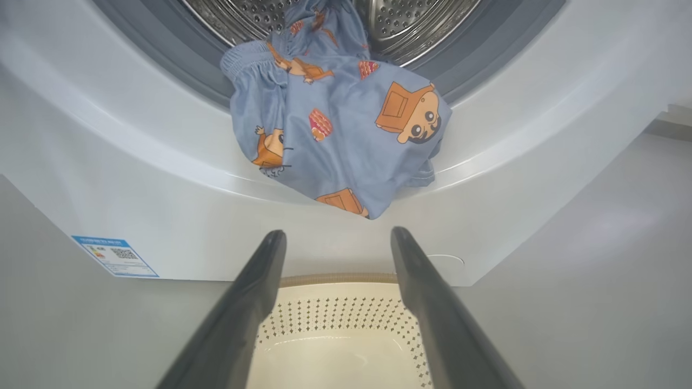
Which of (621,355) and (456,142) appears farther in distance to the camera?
(621,355)

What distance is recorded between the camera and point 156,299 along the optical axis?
37.9 cm

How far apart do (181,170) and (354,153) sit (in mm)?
153

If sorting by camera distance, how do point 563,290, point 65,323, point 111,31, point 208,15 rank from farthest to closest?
point 563,290, point 65,323, point 208,15, point 111,31

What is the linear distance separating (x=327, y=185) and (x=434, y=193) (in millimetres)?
123

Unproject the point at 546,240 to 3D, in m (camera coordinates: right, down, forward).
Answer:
(0.421, 0.111, 0.541)

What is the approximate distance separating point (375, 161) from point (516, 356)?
0.412 metres

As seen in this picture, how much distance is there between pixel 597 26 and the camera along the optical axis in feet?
0.535

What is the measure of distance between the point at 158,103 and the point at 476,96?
24.0 cm

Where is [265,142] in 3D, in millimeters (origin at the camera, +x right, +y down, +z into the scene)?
(-50, -28, 166)

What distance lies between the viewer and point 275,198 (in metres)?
0.253

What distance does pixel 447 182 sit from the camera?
244 millimetres

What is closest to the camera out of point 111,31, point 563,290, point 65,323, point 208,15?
point 111,31

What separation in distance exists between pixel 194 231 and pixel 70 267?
27.5cm

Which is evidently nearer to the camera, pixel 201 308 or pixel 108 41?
pixel 108 41

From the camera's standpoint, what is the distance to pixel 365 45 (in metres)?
0.253

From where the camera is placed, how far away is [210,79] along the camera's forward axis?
0.623 feet

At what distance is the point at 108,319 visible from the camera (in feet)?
1.148

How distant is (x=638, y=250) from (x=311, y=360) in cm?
73.6

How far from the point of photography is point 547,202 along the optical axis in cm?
27.0

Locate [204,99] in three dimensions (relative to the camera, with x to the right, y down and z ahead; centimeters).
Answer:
(-10.5, -6.6, 19.5)

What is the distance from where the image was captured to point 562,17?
0.162 m

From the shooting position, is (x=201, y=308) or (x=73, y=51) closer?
(x=73, y=51)
